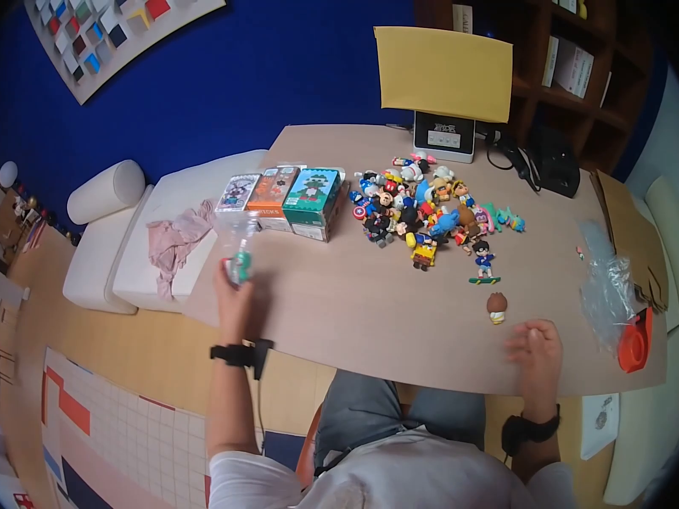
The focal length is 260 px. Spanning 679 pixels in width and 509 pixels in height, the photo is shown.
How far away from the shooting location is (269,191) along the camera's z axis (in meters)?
0.50

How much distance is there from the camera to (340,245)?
51.1cm

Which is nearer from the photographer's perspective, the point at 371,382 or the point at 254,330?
the point at 254,330

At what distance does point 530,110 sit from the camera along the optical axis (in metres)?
0.54

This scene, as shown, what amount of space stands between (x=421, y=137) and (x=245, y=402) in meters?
0.66

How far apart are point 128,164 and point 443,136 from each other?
1.85 metres

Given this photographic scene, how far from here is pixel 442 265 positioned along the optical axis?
456 mm

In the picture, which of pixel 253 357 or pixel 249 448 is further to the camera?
pixel 253 357

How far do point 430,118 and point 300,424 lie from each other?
117.2 centimetres

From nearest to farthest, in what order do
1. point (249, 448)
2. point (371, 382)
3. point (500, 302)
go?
point (249, 448), point (500, 302), point (371, 382)

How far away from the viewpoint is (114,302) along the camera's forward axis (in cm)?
116.6

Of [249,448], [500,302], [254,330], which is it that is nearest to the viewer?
[249,448]

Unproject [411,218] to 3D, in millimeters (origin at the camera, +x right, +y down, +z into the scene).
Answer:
(135, -68, 473)

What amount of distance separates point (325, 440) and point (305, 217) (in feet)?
1.57

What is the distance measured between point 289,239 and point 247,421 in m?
0.36

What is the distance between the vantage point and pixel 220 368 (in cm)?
34.3

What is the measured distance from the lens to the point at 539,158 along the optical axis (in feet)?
1.56

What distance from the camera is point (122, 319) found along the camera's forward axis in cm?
125.2

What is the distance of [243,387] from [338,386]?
277 mm

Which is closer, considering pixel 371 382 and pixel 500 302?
pixel 500 302

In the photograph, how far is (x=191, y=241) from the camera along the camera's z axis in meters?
1.06

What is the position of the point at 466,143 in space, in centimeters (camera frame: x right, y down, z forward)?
(31.2, -27.2, 54.2)

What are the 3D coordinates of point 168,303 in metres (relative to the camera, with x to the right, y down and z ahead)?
(-0.808, 0.230, 1.030)
